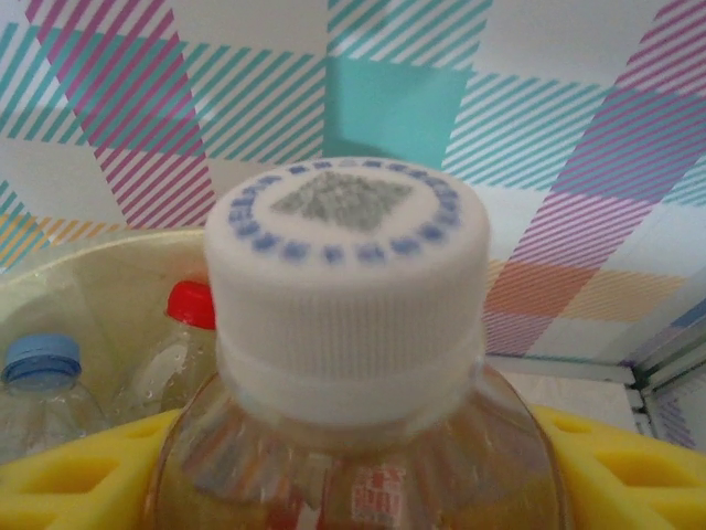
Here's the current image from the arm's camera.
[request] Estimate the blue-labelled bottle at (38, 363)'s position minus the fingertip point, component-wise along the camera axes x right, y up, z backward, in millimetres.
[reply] (-152, -12, -116)
